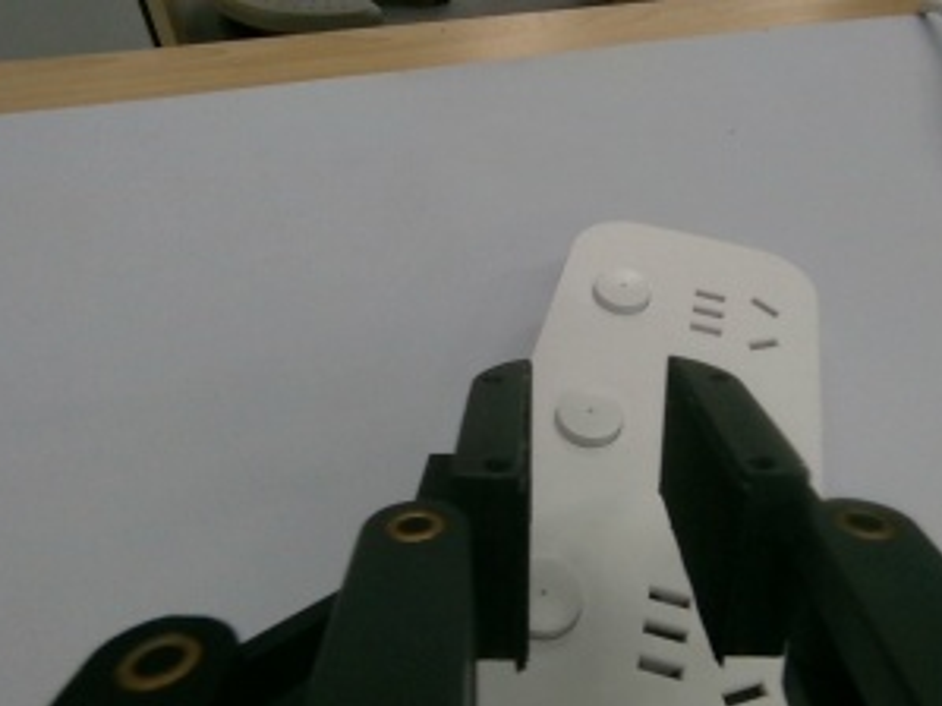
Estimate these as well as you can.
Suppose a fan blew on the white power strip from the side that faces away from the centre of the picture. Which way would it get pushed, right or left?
Left.
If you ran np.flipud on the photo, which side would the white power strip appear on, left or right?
Right.
